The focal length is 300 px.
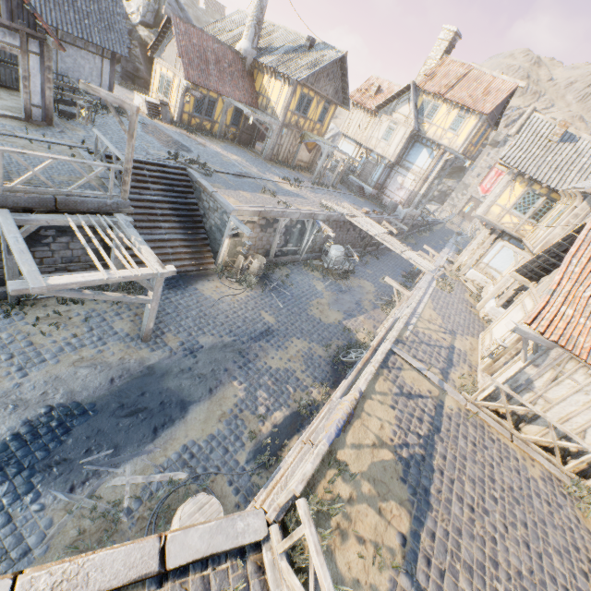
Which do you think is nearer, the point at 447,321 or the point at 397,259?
the point at 447,321

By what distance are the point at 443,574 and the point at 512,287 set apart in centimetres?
1427

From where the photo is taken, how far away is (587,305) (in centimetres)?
809

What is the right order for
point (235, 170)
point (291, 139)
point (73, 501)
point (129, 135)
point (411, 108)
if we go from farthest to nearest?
point (411, 108), point (291, 139), point (235, 170), point (129, 135), point (73, 501)

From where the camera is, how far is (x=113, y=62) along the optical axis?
16.2 m

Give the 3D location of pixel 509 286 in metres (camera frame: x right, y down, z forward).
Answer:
(11.45, -0.47, 15.82)

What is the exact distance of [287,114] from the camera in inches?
898

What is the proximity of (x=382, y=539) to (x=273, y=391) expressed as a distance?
6.08 m

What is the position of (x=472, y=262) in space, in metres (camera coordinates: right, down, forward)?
(12.05, -2.23, 20.14)

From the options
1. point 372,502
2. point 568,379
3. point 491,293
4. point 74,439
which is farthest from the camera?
point 491,293

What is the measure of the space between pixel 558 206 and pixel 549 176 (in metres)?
1.91

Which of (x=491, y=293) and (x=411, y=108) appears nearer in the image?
(x=491, y=293)

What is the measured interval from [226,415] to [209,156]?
15.7 metres

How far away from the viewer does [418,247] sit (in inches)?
1296

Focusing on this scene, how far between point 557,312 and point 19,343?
1490cm

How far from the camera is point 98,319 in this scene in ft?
32.6

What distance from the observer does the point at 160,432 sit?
802cm

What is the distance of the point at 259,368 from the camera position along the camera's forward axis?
1119 centimetres

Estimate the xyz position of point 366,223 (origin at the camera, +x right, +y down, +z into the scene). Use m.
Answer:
(4.92, -4.99, 20.59)

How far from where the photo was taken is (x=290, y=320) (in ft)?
47.0

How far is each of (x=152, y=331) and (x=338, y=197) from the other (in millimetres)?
19388

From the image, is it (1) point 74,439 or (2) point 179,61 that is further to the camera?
(2) point 179,61

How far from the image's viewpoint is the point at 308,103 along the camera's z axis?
23.5 meters
